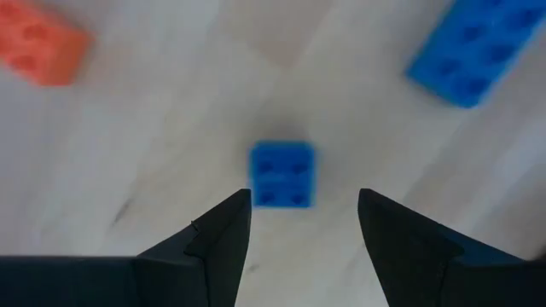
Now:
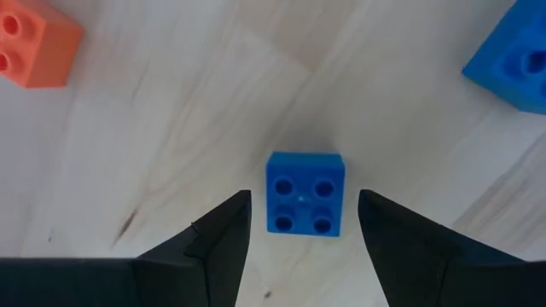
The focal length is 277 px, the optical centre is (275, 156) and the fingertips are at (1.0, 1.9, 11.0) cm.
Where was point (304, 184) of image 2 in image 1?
[282, 166]
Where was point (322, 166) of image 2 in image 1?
[297, 151]
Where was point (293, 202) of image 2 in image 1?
[272, 179]
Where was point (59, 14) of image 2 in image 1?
[71, 25]
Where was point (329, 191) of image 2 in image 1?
[303, 171]
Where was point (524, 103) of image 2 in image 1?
[454, 98]
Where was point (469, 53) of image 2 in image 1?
[408, 53]
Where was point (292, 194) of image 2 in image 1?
[271, 172]
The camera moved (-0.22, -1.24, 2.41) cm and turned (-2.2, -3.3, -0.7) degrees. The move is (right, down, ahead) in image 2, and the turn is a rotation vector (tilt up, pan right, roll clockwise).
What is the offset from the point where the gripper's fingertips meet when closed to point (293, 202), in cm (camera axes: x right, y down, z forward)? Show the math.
Same point in image 1: (272, 179)
Lens distortion: small
Corrected for the turn = (272, 179) rotated by (2.2, 3.3, 0.7) degrees = (288, 168)
Parallax in y = 168 - 202 = -34 px
Pixels from centre = 168 - 156 = 12 px
Depth = (focal length × move down - pixels from centre × move ahead) / parallax = (277 × (-1.24) - 12 × 2.41) / (-34) = (-343.48 - 28.92) / (-34) = -372.4 / (-34) = 11.0 cm
Right of the camera = (x - centre x) × depth / focal length = (293 - 275) × 11.0 / 277 = 0.7 cm
Down from the camera = (y - centre y) × depth / focal length = (202 - 156) × 11.0 / 277 = 1.8 cm
From the fingertips = (right, down, depth) - fingertips = (0.7, 1.8, 11.0) - (1.0, 1.9, 11.0) = (-0.3, -0.1, 0.0) cm
Between the fingers? yes
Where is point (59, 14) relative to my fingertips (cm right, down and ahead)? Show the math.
Same point in image 1: (71, 25)
Lens distortion: small
Corrected for the turn = (71, 25) rotated by (2.2, 3.3, 0.7) degrees = (93, 15)
Parallax in x = 93 - 59 = 34 px
Pixels from centre = 93 - 275 = -182 px
Depth = (focal length × move right - pixels from centre × move ahead) / parallax = (277 × (-0.22) - (-182) × 2.41) / 34 = (-60.94 - (-438.62)) / 34 = 377.68 / 34 = 11.1 cm
Right of the camera ≈ -8.8 cm
Down from the camera ≈ -5.8 cm
From the fingertips = (right, down, depth) - fingertips = (-8.8, -5.8, 11.1) - (1.0, 1.9, 11.0) = (-9.8, -7.7, 0.1) cm
Between the fingers? no
